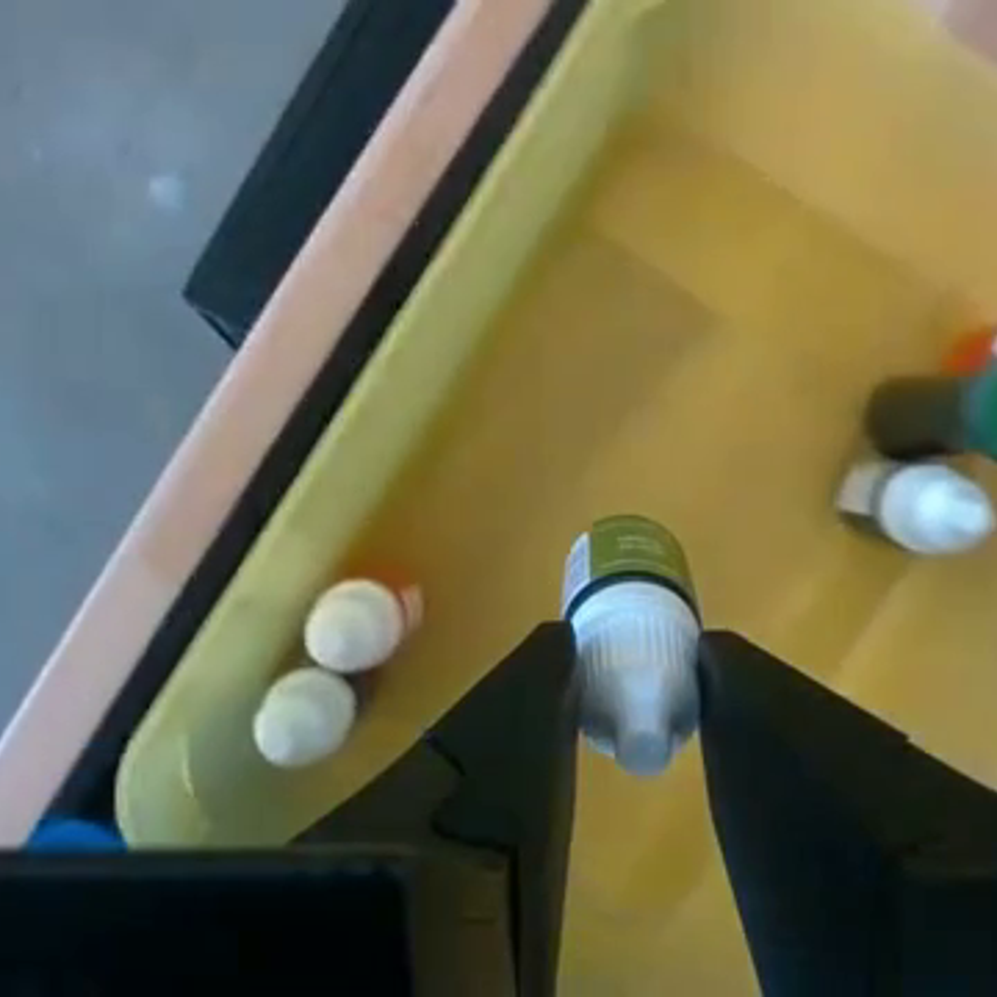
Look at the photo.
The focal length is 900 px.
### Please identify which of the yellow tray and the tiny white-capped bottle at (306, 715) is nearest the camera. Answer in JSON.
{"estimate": "tiny white-capped bottle"}

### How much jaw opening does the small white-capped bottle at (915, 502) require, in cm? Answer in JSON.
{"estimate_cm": 1.8}

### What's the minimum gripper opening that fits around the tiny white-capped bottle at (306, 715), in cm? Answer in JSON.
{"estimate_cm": 1.8}

